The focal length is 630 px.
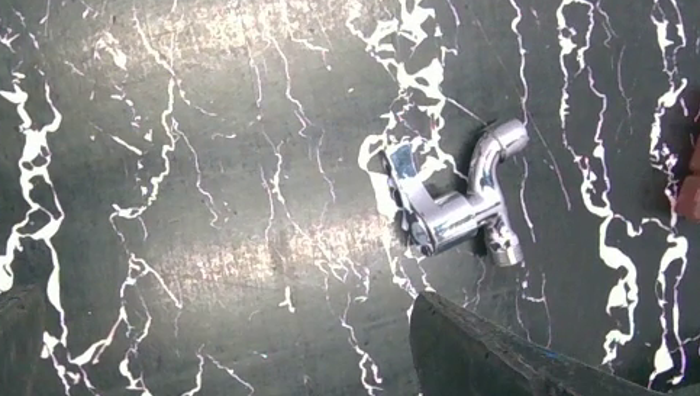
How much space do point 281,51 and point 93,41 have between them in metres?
0.101

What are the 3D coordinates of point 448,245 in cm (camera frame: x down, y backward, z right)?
(2.8, -37.0, 5.4)

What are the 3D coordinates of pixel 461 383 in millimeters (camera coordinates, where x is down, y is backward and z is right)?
(35, -122, 21)

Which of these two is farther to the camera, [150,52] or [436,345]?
[150,52]

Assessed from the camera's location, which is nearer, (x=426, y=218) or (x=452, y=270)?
(x=426, y=218)

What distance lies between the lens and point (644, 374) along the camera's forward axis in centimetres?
46.0

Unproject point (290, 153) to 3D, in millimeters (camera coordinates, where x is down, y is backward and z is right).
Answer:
(-25, -355, -34)

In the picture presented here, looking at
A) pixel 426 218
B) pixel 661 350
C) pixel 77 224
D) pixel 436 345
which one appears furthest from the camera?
pixel 661 350

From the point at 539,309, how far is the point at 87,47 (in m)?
0.317

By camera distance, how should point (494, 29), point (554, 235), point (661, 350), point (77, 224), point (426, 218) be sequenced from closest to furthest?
point (77, 224)
point (426, 218)
point (494, 29)
point (554, 235)
point (661, 350)

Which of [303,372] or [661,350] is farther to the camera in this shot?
[661,350]

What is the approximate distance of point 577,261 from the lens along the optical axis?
42.9 cm

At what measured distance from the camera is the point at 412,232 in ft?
1.239

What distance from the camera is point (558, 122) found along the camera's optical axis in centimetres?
41.0

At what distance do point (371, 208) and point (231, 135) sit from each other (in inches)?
3.67

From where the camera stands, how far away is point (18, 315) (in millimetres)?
123

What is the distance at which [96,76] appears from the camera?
12.33 inches

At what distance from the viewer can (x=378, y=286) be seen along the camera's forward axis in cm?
38.4

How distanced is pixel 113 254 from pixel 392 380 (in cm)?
18.8

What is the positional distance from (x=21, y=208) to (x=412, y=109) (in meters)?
0.225

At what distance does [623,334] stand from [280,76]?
11.33 inches

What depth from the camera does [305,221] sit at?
1.189 ft

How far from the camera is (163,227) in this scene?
0.335 metres
